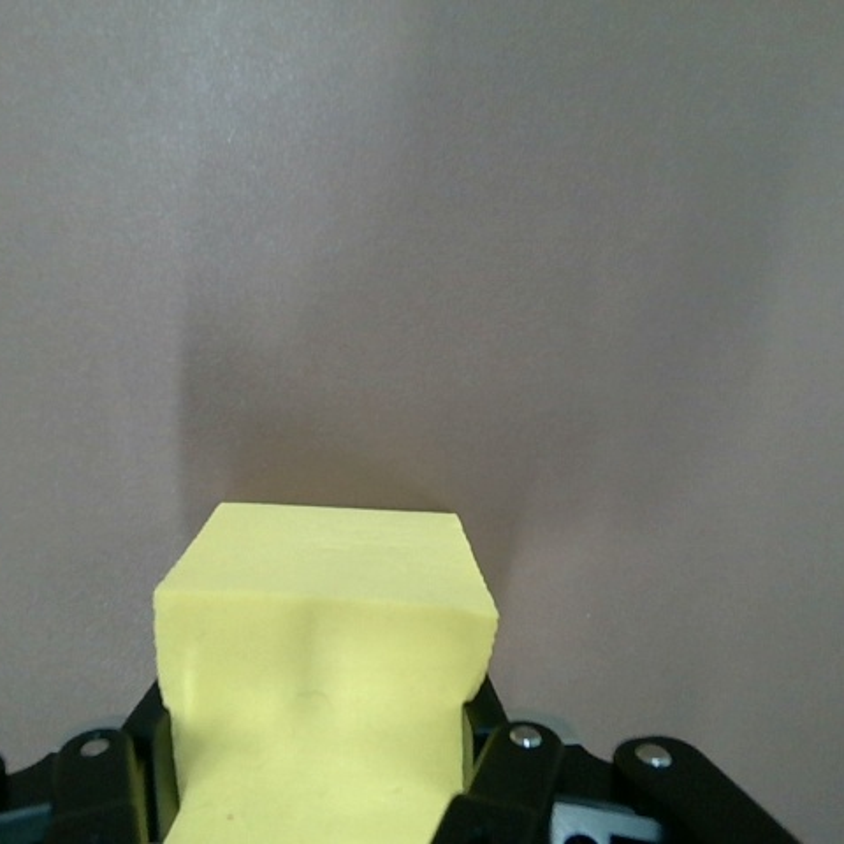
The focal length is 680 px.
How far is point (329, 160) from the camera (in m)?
0.169
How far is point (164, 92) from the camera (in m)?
0.166
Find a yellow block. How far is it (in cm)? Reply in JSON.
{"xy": [326, 633], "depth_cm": 11.7}
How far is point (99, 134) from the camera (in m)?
0.167
